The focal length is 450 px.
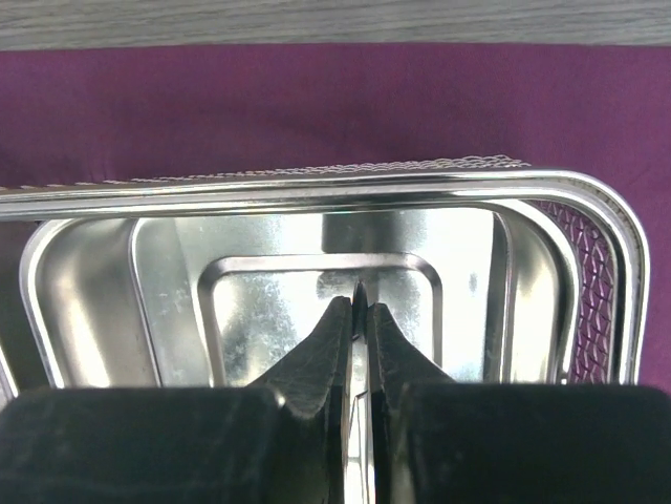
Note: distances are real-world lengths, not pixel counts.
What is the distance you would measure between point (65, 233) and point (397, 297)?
11.1 cm

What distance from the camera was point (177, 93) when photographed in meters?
0.17

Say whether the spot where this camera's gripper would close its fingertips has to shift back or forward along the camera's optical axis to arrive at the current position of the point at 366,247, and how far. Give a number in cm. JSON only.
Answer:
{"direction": "forward", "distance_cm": 2.1}

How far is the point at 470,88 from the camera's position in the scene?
0.15 m

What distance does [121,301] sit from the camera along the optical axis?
17.6cm

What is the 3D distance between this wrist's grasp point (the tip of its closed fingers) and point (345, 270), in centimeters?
2.8

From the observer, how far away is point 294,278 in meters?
0.18

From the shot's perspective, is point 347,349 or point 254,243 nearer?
point 347,349

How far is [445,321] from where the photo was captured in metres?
0.18

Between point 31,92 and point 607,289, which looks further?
point 31,92

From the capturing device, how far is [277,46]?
15.7cm

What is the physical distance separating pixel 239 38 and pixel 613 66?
12.7 centimetres

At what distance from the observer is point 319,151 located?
16.6 centimetres

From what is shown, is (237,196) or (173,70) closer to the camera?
(237,196)

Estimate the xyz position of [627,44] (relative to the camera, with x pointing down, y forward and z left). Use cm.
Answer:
(-6.9, 14.4, -9.7)

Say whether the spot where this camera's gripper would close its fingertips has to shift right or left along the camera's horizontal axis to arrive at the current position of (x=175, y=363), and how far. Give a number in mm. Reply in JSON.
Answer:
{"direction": "left", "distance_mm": 74}

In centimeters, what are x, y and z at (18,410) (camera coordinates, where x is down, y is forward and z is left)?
(1.2, 3.6, 2.4)

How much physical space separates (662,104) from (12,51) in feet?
0.75

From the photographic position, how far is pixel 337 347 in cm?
10.1

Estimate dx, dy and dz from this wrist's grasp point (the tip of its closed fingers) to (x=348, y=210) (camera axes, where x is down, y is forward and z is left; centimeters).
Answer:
(-3.0, -4.1, 0.5)

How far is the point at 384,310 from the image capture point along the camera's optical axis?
13.2cm

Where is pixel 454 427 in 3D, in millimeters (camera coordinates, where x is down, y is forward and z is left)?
(13, 32, -9)

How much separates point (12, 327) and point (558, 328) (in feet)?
0.53

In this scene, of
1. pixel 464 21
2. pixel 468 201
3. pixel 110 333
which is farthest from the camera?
pixel 110 333

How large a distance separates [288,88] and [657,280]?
0.16 metres

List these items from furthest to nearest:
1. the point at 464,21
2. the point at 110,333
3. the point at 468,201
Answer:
the point at 110,333 → the point at 464,21 → the point at 468,201

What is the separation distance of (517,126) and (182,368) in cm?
16.2
